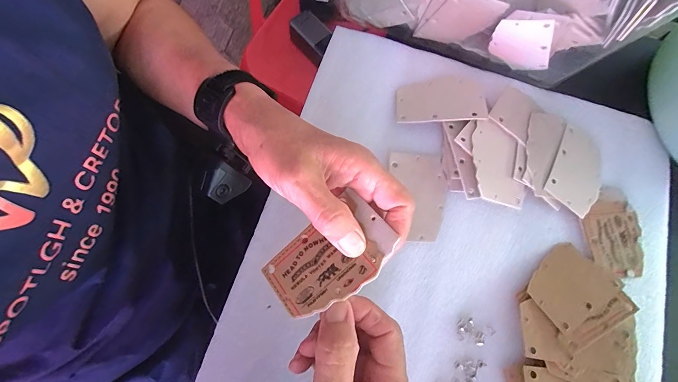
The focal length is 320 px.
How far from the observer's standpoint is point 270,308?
272 mm

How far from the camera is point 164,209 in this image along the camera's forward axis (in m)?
0.310

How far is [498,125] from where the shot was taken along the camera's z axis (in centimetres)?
30.5

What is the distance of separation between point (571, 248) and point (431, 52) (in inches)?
9.45

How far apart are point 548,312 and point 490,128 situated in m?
0.168

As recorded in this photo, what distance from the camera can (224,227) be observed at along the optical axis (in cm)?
40.8

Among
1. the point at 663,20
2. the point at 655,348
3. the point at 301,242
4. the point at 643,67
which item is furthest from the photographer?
the point at 643,67

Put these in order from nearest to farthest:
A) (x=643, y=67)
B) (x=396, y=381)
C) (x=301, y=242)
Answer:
(x=396, y=381) → (x=301, y=242) → (x=643, y=67)

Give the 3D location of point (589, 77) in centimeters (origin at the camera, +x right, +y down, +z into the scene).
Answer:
(32.0, -14.4, 40.6)

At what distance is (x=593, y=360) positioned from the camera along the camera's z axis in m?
0.253

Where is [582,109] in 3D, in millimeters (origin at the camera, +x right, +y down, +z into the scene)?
(256, -86, 336)

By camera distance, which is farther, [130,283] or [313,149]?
[130,283]

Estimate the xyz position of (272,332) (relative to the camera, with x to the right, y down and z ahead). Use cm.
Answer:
(-5.6, 11.9, 26.8)

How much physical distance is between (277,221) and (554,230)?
0.845 ft

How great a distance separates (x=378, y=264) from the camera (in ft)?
0.652

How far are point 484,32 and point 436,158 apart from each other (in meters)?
0.161

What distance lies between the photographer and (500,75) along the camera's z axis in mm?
344

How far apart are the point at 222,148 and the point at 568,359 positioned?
1.053 ft

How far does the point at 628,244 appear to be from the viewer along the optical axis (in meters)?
0.298

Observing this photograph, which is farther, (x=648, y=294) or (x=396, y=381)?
(x=648, y=294)

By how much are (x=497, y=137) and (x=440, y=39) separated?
13.0cm

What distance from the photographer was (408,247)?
0.290 meters

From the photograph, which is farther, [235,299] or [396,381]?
[235,299]
